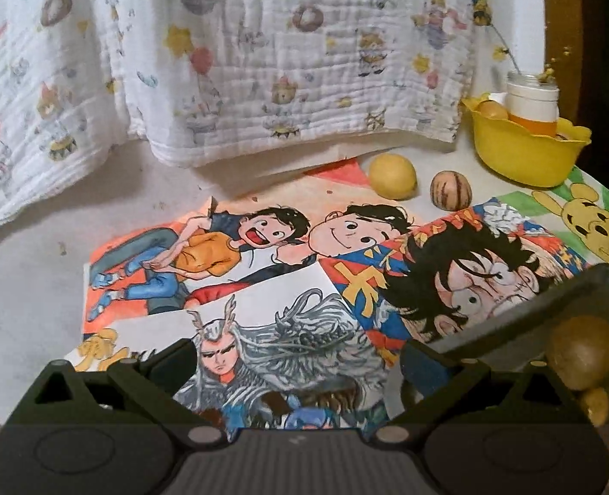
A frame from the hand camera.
A string stretched from point (490, 127) to point (451, 434) would measure forty-four centimetres.
The picture puts point (246, 314) at a depth of twenty-six centimetres.
Measured from the camera, the closer of point (180, 34) and point (451, 434) is point (451, 434).
